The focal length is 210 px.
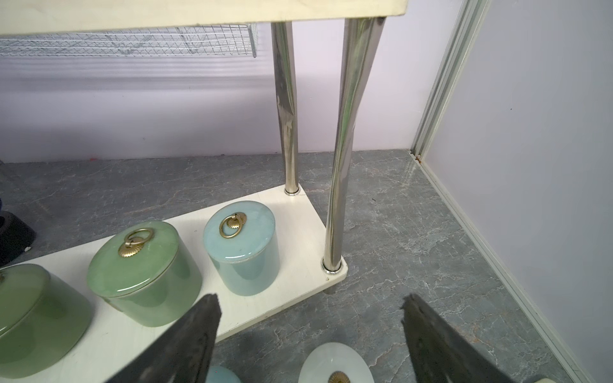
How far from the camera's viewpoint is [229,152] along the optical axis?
618mm

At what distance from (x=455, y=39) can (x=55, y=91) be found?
900mm

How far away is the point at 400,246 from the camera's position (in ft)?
1.36

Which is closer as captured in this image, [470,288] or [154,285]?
[154,285]

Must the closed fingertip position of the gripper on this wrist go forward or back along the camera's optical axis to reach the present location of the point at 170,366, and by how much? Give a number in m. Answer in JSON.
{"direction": "back", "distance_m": 0.029}

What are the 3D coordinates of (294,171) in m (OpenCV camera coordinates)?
(-0.024, -0.025, 0.380)

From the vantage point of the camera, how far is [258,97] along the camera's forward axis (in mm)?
535

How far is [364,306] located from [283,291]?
137mm

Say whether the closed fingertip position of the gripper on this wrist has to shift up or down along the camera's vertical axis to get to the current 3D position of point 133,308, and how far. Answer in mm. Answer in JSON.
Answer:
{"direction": "down", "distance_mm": 63}

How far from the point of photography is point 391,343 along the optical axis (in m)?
0.30

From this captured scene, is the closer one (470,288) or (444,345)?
(444,345)

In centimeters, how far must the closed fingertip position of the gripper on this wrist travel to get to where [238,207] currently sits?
18.6

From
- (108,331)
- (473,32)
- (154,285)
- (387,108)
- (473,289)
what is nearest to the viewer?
(154,285)

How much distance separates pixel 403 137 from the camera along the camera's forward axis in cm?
65.2

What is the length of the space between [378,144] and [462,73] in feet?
0.81

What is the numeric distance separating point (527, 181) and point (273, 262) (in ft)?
1.44

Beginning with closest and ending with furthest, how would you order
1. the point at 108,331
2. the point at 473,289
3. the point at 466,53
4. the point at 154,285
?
the point at 154,285 < the point at 108,331 < the point at 473,289 < the point at 466,53

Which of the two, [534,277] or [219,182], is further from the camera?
[219,182]

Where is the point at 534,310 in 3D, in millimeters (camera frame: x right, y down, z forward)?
(360, 184, 340)

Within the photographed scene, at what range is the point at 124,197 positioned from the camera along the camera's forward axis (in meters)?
0.49

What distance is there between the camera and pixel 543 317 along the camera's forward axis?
0.33 metres

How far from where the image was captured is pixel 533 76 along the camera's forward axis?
0.35 metres

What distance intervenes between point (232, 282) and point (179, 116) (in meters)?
0.46

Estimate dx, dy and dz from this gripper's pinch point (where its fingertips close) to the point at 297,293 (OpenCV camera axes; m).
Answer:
(-0.015, 0.080, 0.186)

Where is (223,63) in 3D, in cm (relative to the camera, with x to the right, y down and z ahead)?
(-18.9, -25.8, 48.2)

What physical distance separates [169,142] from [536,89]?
2.560 ft

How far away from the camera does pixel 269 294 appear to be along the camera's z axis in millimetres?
279
